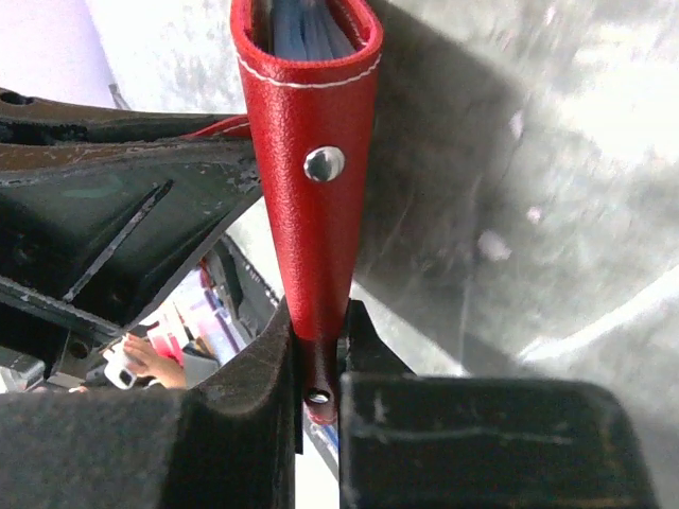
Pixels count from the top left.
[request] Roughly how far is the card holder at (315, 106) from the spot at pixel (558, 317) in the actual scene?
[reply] Somewhere around 0.066 metres.
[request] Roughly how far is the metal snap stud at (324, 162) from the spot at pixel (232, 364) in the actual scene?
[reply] Somewhere around 0.044 metres.
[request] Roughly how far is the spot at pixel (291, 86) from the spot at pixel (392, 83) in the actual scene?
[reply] Somewhere around 0.053 metres.
